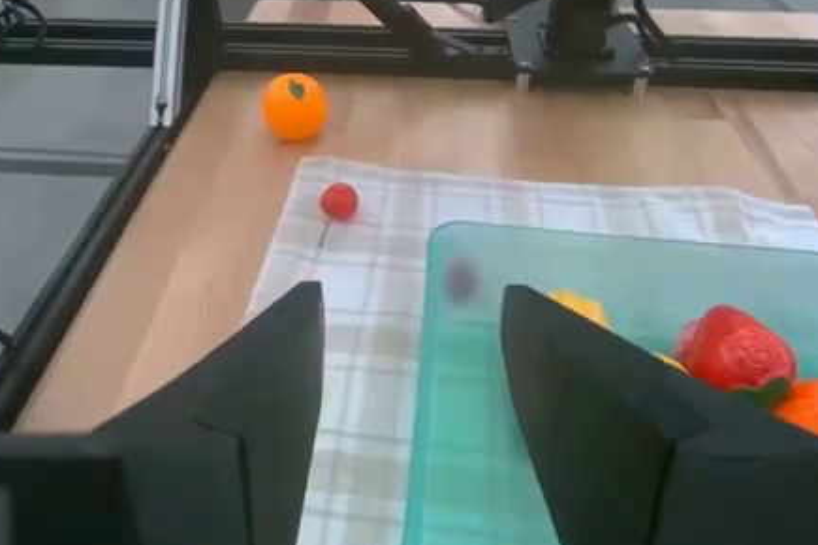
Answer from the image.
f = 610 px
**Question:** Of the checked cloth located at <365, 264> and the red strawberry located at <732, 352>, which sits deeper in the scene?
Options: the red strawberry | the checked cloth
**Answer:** the checked cloth

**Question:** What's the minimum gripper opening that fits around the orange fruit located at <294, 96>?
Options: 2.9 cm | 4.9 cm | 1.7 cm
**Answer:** 4.9 cm

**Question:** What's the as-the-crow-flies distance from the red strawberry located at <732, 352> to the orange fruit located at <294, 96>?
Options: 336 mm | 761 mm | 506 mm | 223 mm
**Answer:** 336 mm

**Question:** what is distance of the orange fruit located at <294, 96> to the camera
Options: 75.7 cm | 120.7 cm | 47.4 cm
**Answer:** 47.4 cm

